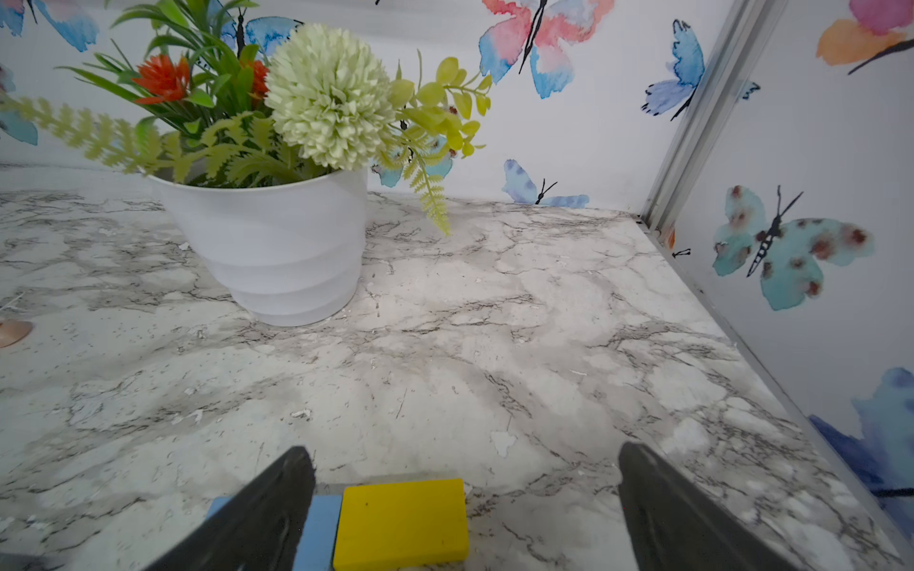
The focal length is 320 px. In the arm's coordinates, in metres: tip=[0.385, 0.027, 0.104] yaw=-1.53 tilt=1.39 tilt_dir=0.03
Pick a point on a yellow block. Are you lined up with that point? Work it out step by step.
Yellow block: pixel (400, 524)
Going straight down, the gripper lands at: (445, 556)
Offset right in the image ≈ -0.022 m
Offset up in the image ≈ 0.011 m
Image right, in the arm's axes = (cos(yaw), sin(yaw)) = (cos(-1.53), sin(-1.53)) = (0.041, -0.999)
Image up, in the arm's axes = (-sin(yaw), cos(yaw)) = (0.999, 0.041)
Move = offset right × image right + offset up × image up = -0.022 × (0.041, -0.999) + 0.011 × (0.999, 0.041) = (0.010, 0.022) m
Target = tip + move = (0.385, 0.027) + (0.010, 0.022) = (0.395, 0.049) m
Distance to move = √(0.010² + 0.022²) = 0.024 m
Lined up (within 0.02 m)? 0.024 ≥ 0.02, so no
